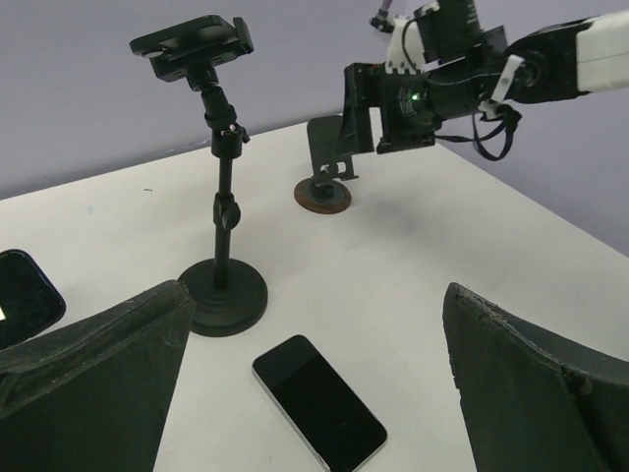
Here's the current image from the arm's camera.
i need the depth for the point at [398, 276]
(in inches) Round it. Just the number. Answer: 23
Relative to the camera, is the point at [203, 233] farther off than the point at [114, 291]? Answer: Yep.
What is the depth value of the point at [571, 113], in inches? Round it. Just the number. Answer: 28
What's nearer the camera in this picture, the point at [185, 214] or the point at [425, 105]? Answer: point at [425, 105]
